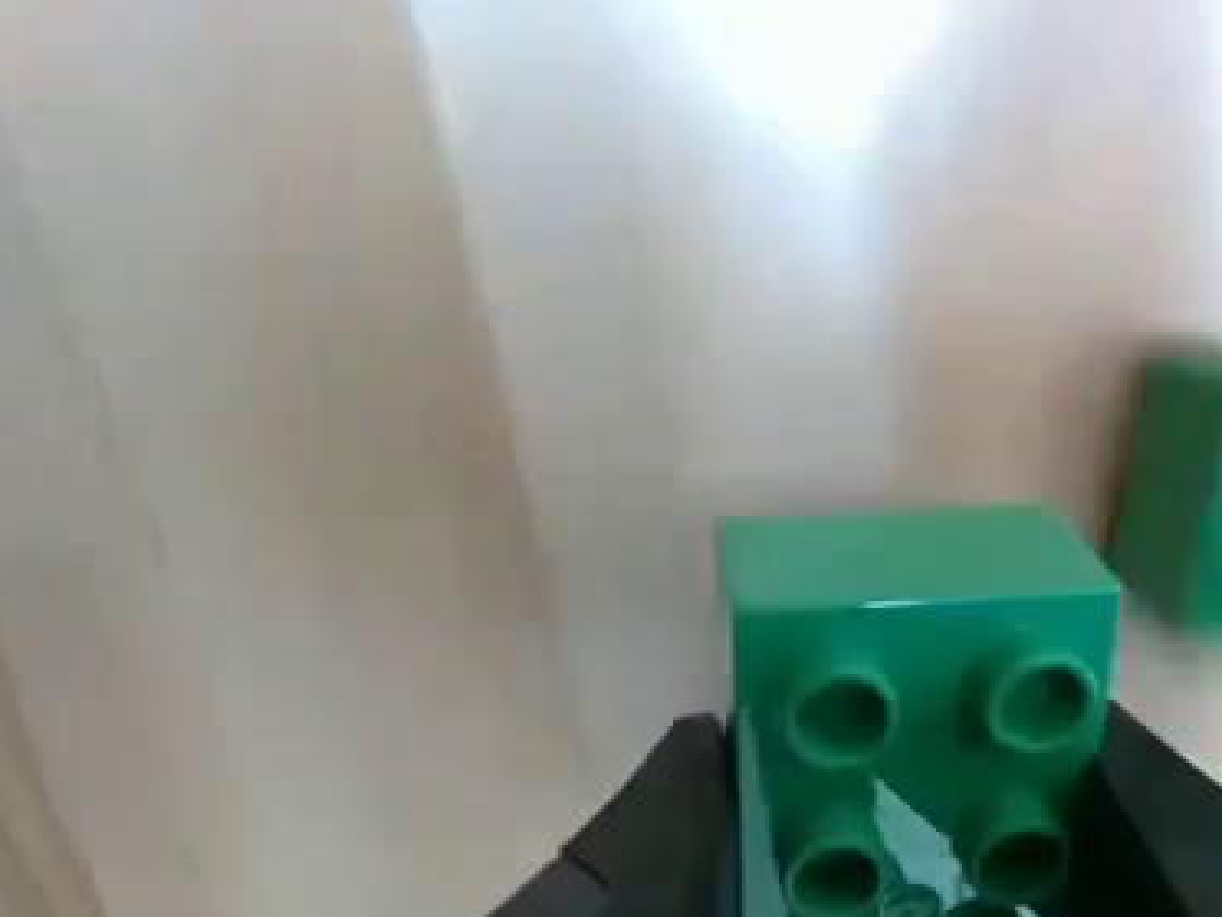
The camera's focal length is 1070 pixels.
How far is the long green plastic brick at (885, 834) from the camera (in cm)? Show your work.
Actual span ~ 2.6 cm
Edges: (745, 842), (1063, 826)
Span in pixels = sqrt((1063 - 745)**2 + (842 - 826)**2) = 318 px
Depth = focal length * actual span / span in pixels = 1070 * 2.6 / 318 = 8.7 cm
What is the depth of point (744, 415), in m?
0.125
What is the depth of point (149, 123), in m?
0.107
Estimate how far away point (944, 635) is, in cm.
8.1
